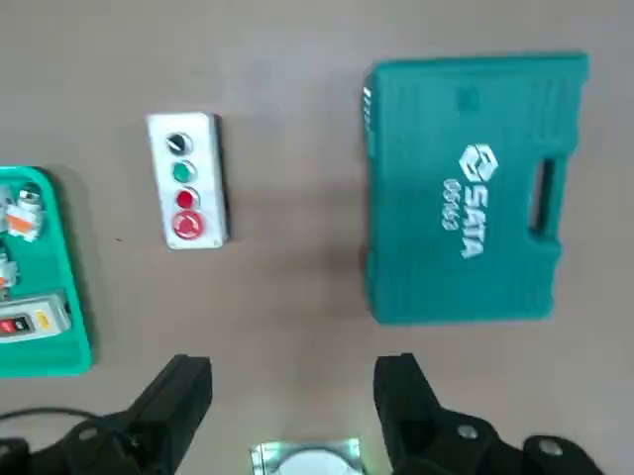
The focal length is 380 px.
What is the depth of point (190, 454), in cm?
69.7
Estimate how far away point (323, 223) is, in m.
0.566
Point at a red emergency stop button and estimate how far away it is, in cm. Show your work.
Position in the image: (188, 225)
Edges: (172, 225), (203, 225)
Size in pixels = 203 - 172 = 31 px
Actual size ~ 3.8 cm
Distance = focal length * actual size / size in pixels = 380 * 3.8 / 31 = 46.6 cm
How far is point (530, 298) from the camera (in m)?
0.525
